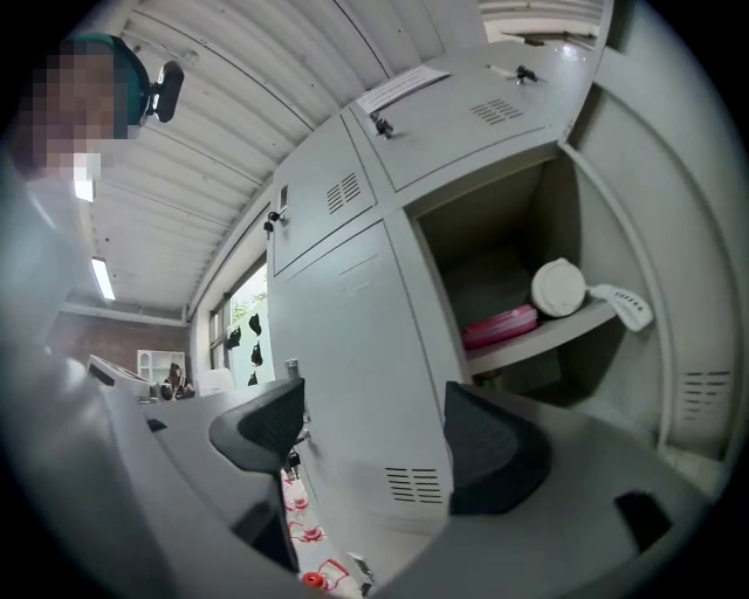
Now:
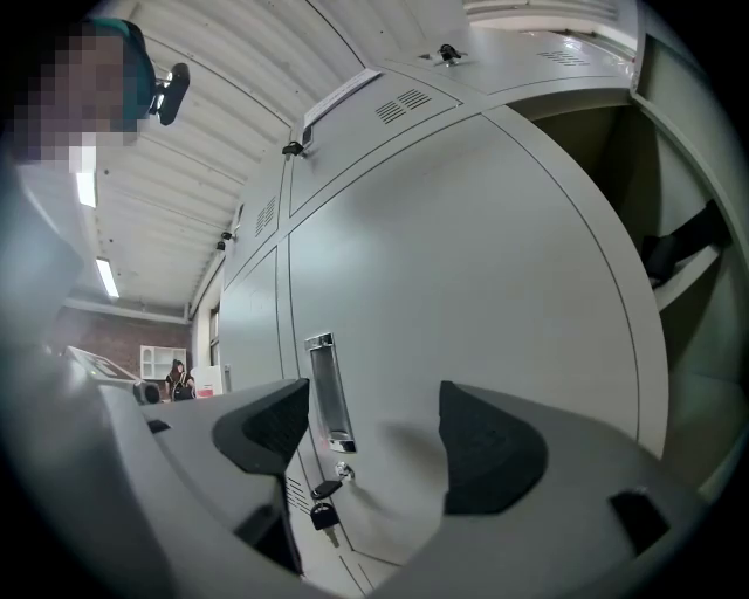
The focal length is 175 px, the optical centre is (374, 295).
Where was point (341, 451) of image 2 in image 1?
hidden
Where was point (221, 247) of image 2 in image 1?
[268, 228]
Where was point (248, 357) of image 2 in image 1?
[344, 346]
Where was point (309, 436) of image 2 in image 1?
hidden
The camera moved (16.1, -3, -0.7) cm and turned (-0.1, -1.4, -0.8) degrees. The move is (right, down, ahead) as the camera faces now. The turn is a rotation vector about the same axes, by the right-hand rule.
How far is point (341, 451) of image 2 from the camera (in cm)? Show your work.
Same point in image 1: hidden, so can't triangulate
Depth by eye: about 12.5 cm
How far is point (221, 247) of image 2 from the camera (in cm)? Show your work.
Same point in image 1: (268, 228)
Lens distortion: too large to triangulate
Depth by eye: about 35.2 cm
